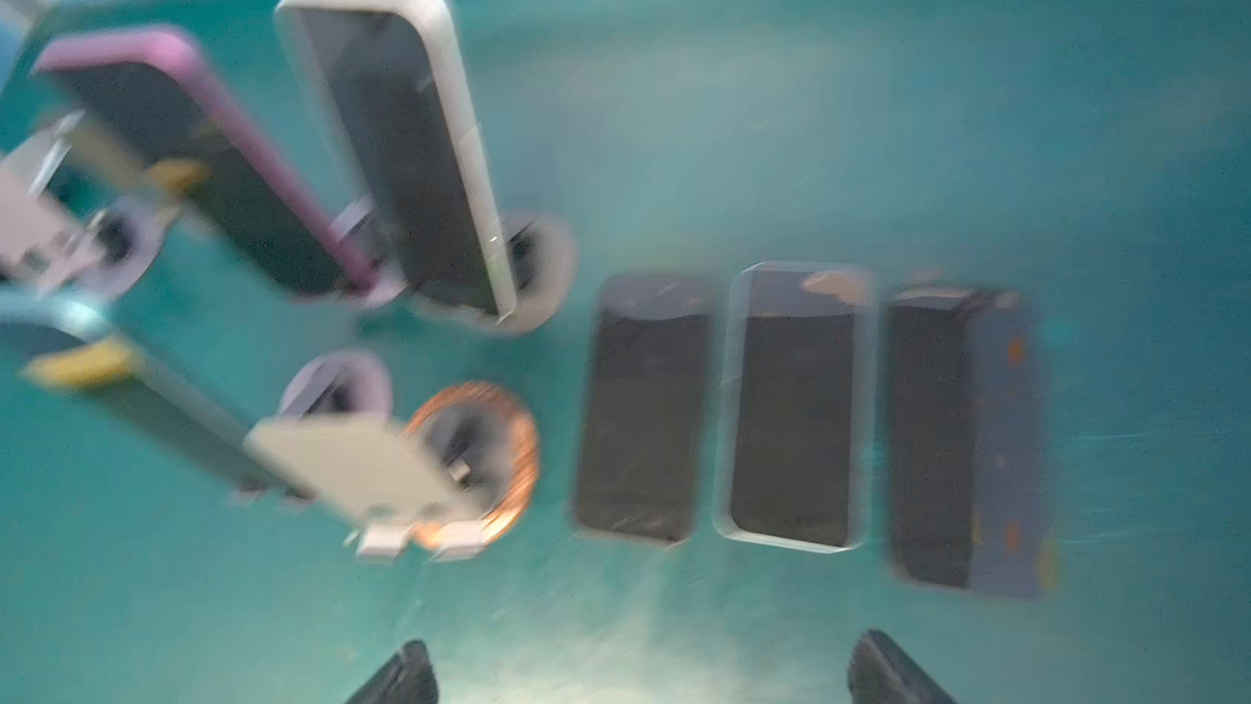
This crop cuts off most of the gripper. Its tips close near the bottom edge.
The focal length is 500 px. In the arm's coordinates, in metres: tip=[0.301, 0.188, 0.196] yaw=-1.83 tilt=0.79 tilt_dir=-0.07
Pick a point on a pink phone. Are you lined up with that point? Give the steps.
Pink phone: pixel (137, 76)
Where the gripper would land if it went straight down: (692, 587)
Error right in the image: about -0.212 m
Error up in the image: about 0.193 m
Image right, in the arm's axes = (cos(yaw), sin(yaw)) = (cos(-1.83), sin(-1.83)) = (-0.256, -0.967)
Image up, in the arm's axes = (-sin(yaw), cos(yaw)) = (0.967, -0.256)
Move = error right * image right + error up * image up = -0.212 * (-0.256, -0.967) + 0.193 * (0.967, -0.256) = (0.241, 0.156) m
Target = tip + move = (0.301, 0.188) + (0.241, 0.156) = (0.542, 0.344) m
Distance to move = sqrt(0.241^2 + 0.156^2) = 0.287 m
Lined up (within 0.02 m)? 0.287 >= 0.02, so no
